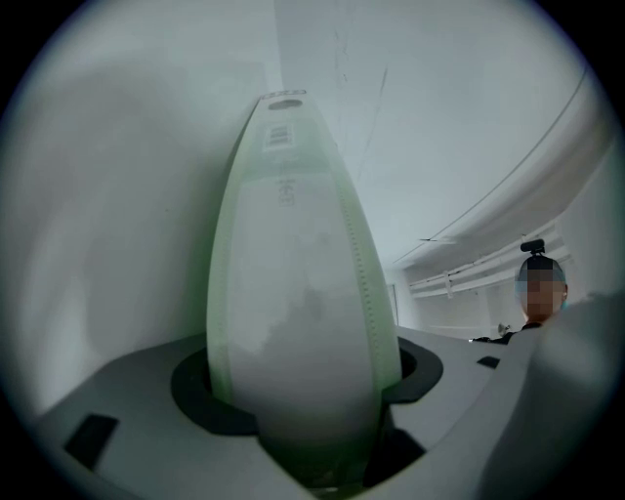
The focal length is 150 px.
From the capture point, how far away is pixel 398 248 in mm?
1413

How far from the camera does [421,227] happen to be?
3.361ft

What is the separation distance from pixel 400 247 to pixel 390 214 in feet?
2.048

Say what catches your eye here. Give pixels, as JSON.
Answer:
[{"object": "board", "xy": [292, 292]}]

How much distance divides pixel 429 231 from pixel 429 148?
0.825m

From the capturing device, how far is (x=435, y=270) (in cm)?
206.9

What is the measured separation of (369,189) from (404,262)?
142.5 centimetres

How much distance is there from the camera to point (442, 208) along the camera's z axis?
790 mm

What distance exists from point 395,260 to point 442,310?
4.661 feet

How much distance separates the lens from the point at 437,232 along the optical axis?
106.3 centimetres

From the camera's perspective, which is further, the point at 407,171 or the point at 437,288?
the point at 437,288

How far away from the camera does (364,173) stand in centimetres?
66.3

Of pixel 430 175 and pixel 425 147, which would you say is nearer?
pixel 425 147

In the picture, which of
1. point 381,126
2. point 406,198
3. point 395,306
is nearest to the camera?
point 381,126

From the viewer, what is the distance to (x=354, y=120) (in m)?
0.435

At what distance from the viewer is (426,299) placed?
6.874ft

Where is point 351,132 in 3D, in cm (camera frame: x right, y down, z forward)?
(15.0, -46.5, 48.1)

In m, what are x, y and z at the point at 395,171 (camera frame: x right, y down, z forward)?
(0.409, -0.389, 0.620)
